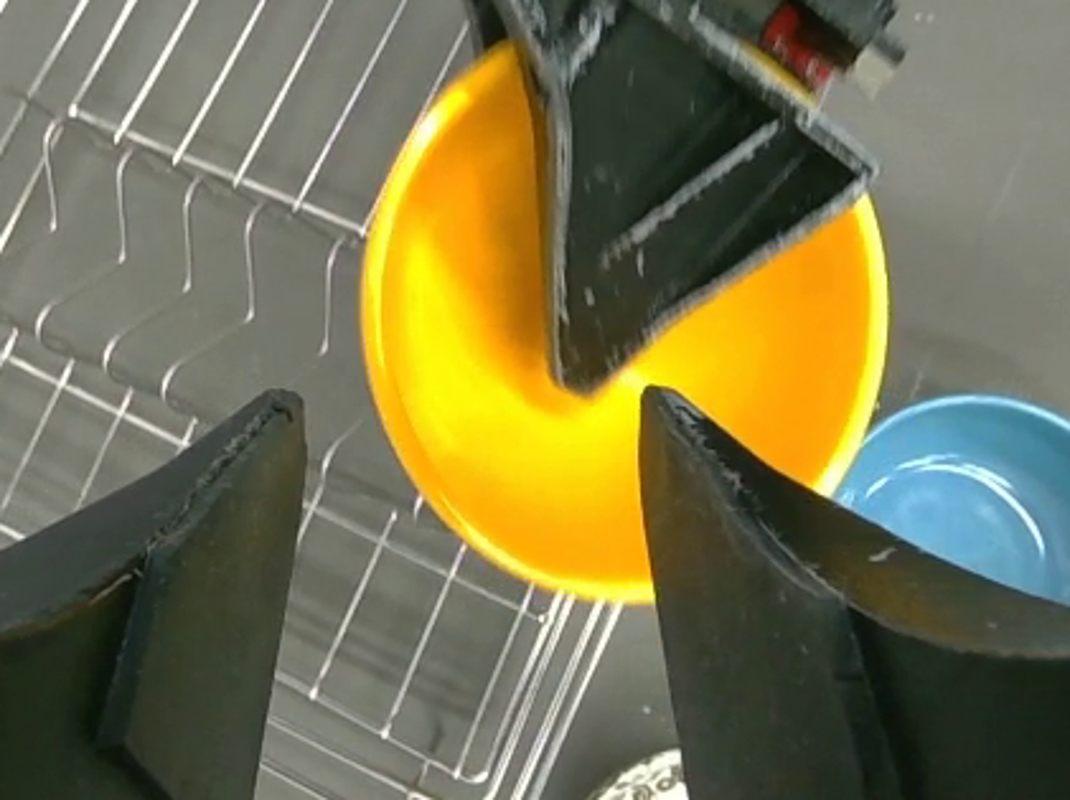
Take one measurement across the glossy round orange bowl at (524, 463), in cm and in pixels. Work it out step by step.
Actual size: about 11.2 cm
Edges: (369, 249), (853, 455)
Size in pixels = sqrt((853 - 369)^2 + (455 - 249)^2) = 526 px
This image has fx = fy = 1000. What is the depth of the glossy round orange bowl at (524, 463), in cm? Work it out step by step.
Depth = focal length * actual size / size in pixels = 1000 * 11.2 / 526 = 21.3 cm
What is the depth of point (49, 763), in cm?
6.3
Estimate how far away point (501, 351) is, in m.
0.239
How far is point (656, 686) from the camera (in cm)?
38.0
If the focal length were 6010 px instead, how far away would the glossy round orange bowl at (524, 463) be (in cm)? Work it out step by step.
Depth = focal length * actual size / size in pixels = 6010 * 11.2 / 526 = 128.0 cm
